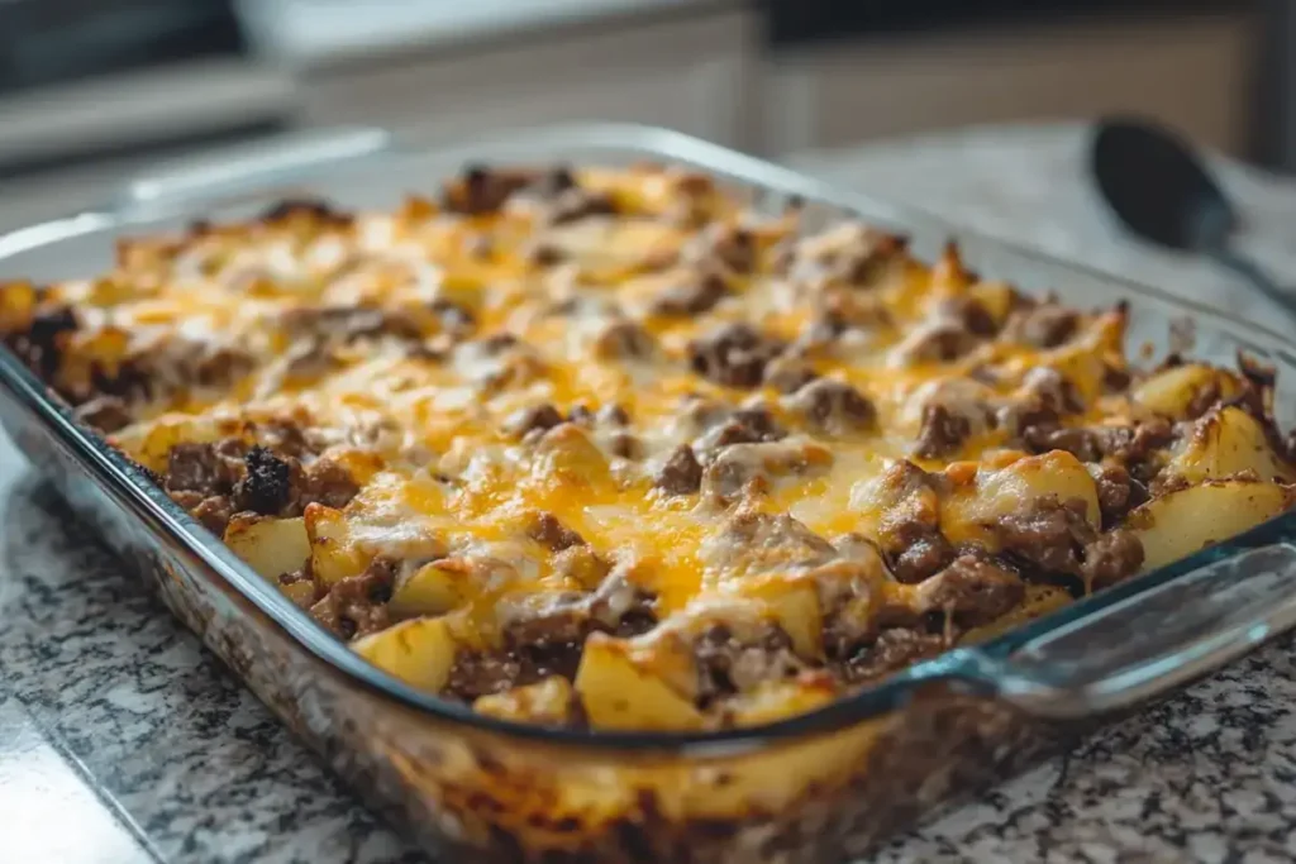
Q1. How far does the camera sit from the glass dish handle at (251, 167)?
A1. 806 mm.

